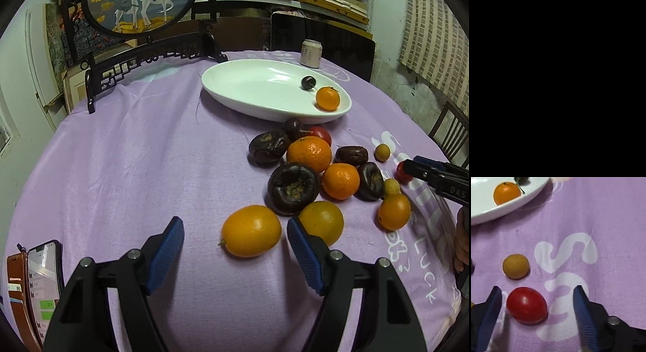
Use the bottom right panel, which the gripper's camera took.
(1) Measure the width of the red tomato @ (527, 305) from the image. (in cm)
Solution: 3 cm
